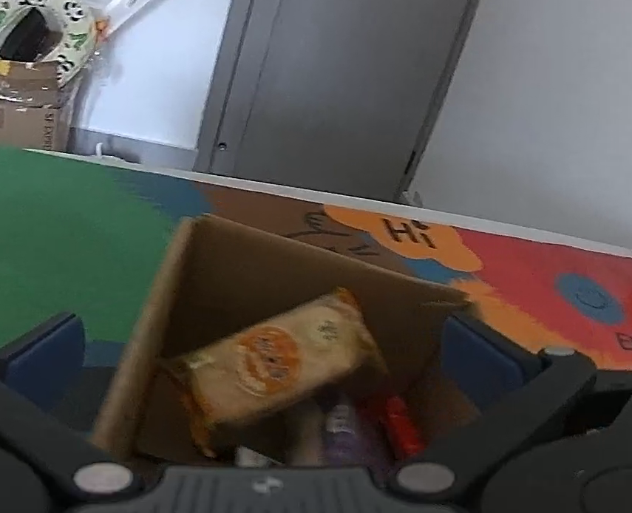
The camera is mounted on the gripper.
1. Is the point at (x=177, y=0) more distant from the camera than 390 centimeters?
no
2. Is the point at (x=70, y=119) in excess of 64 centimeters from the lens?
yes
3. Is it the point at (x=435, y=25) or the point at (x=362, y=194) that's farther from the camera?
the point at (x=362, y=194)
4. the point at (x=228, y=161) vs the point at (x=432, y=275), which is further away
the point at (x=228, y=161)
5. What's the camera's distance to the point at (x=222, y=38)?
around 166 centimeters
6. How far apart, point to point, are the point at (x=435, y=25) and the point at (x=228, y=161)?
around 89 centimeters
